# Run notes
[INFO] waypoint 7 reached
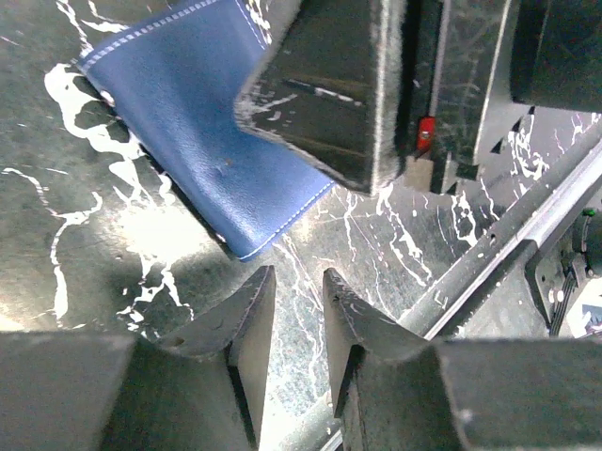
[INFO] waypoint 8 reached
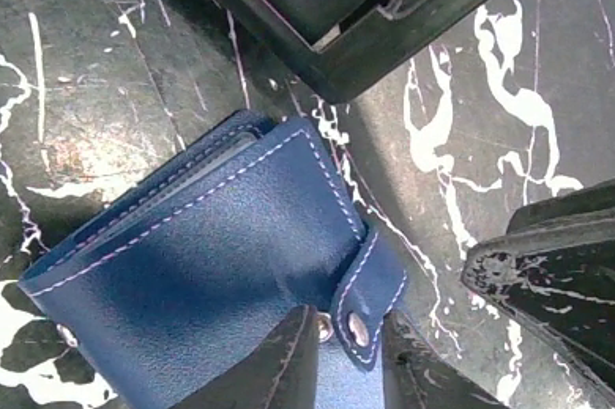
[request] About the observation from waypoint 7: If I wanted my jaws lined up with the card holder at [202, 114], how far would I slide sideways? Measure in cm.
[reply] left 4.1
